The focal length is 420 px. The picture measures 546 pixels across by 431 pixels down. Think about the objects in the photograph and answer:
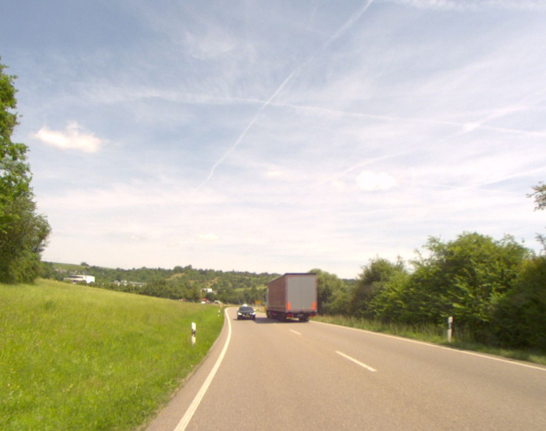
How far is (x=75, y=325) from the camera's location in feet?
53.0

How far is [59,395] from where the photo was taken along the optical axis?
7073 millimetres

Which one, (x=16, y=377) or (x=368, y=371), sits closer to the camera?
(x=16, y=377)

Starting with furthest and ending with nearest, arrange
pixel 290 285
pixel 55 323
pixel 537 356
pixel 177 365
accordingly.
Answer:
1. pixel 290 285
2. pixel 55 323
3. pixel 537 356
4. pixel 177 365

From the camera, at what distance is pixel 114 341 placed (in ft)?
45.2

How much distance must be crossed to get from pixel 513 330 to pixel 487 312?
91.8 inches

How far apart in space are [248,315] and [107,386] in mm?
32834

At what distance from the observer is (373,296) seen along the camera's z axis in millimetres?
30198

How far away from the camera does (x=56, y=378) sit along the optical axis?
27.0 feet

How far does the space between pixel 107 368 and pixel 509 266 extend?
50.9 feet

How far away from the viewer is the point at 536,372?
30.1 ft

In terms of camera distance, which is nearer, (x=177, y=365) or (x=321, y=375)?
(x=321, y=375)

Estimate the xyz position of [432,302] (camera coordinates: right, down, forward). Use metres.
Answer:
(7.27, 4.05, 18.96)

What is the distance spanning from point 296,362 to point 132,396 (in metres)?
5.53

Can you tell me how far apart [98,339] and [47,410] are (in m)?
7.42

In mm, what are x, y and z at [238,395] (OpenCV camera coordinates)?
(-660, 3333, 7218)

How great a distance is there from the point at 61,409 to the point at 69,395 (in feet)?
3.15

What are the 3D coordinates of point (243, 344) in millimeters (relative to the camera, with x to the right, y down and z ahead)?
(-1294, 5424, 16832)

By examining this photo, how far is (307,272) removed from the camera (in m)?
31.8

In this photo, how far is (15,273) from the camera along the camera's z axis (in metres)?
35.9

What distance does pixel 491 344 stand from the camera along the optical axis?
14.8 m

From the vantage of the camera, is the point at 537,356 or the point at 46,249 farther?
the point at 46,249

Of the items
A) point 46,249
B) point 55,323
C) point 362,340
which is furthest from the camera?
point 46,249
